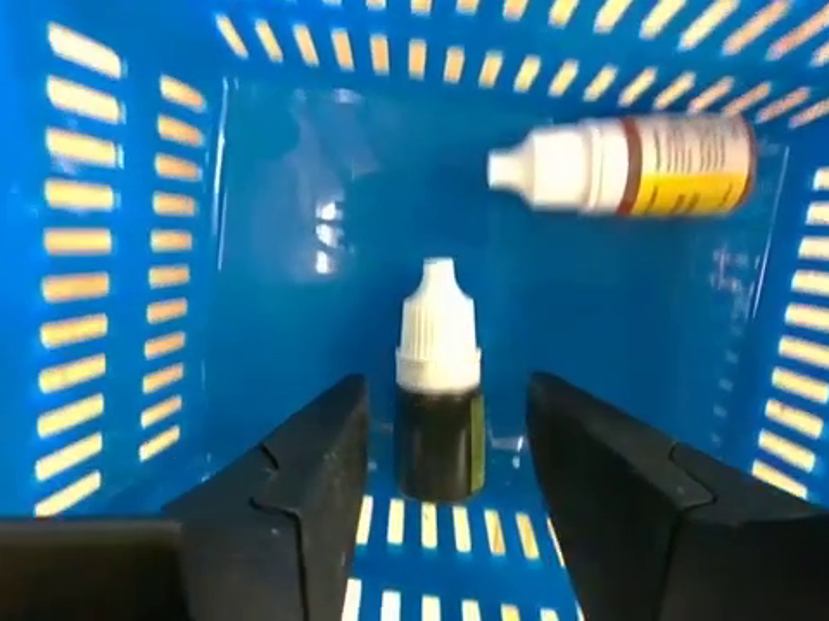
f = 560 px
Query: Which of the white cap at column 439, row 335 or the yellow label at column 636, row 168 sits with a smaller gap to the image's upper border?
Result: the yellow label
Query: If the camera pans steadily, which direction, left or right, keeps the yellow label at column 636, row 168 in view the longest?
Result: right
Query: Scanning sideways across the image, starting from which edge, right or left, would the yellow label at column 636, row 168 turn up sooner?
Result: right
